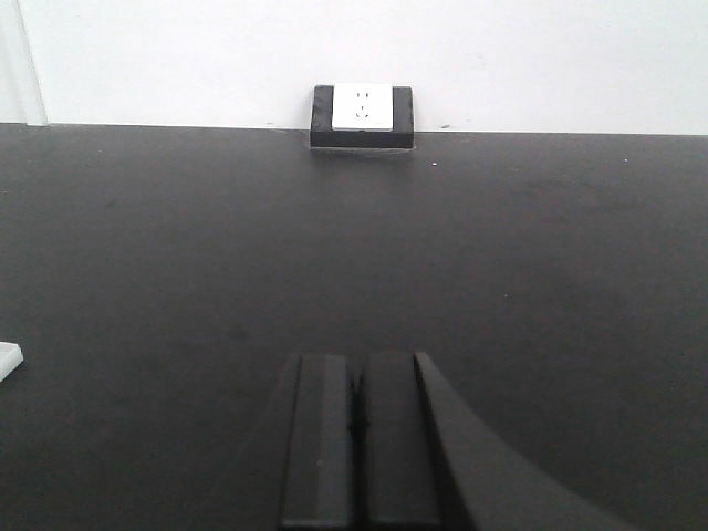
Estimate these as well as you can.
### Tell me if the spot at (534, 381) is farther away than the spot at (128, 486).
yes

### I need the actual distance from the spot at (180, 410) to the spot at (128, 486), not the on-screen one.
2.1 inches

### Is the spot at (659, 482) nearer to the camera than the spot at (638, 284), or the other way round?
the spot at (659, 482)

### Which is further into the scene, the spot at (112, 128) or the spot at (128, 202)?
the spot at (112, 128)

